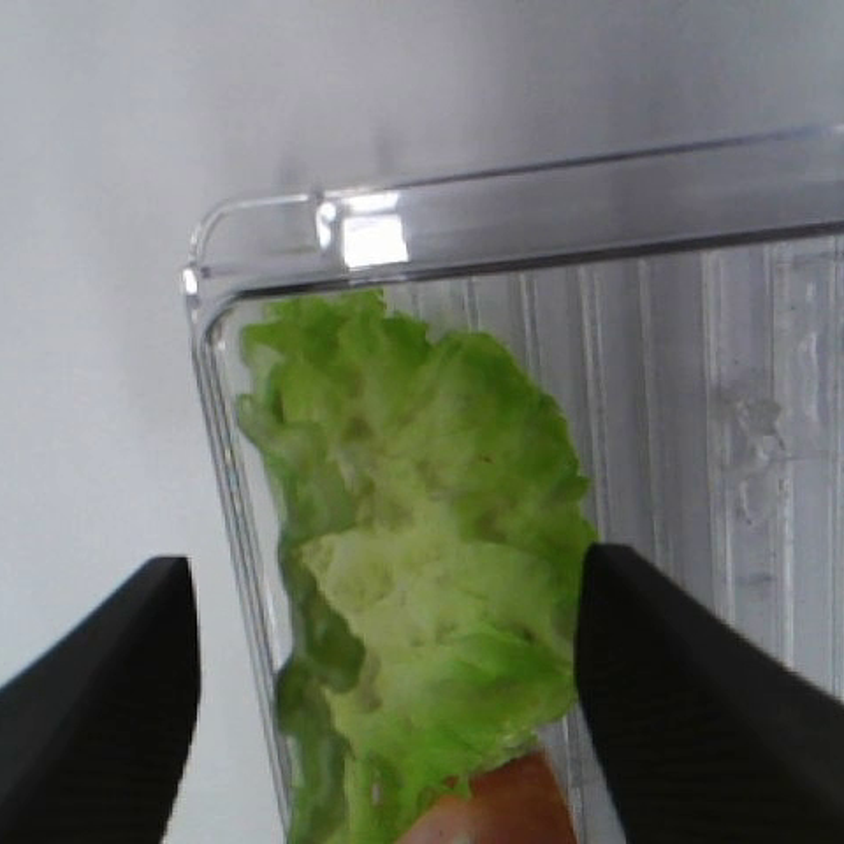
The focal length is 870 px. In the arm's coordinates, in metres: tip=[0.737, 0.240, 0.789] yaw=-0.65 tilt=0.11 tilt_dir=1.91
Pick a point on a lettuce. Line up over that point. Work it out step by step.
Lettuce: pixel (428, 484)
Spot straight below the gripper: (397, 486)
Offset right in the image ≈ 0.006 m
Offset up in the image ≈ -0.001 m
Image right, in the arm's axes = (cos(yaw), sin(yaw)) = (cos(-0.65), sin(-0.65)) = (0.796, -0.605)
Image up, in the arm's axes = (-sin(yaw), cos(yaw)) = (0.605, 0.796)
Move = offset right × image right + offset up × image up = 0.006 × (0.796, -0.605) + (-0.001) × (0.605, 0.796) = (0.004, -0.004) m
New position = tip + move = (0.737, 0.240) + (0.004, -0.004) = (0.741, 0.236) m
Length of the move = √(0.004² + (-0.004)²) = 0.006 m
Lined up before moving (within 0.02 m)? 0.006 < 0.02, so yes
